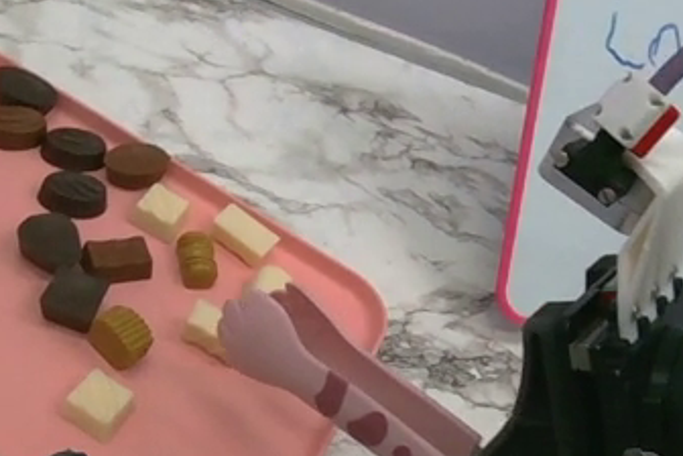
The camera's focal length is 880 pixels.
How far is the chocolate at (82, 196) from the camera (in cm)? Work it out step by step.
True size ~ 3.5 cm
Opposite edges: (41, 186), (106, 202)
Size in the image = sqrt((106 - 41)**2 + (202 - 186)**2) = 67 px
Depth = focal length * true size / size in the image = 880 * 3.5 / 67 = 46.0 cm
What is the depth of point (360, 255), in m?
0.57
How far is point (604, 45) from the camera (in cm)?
53.8
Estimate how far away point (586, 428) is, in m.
0.30
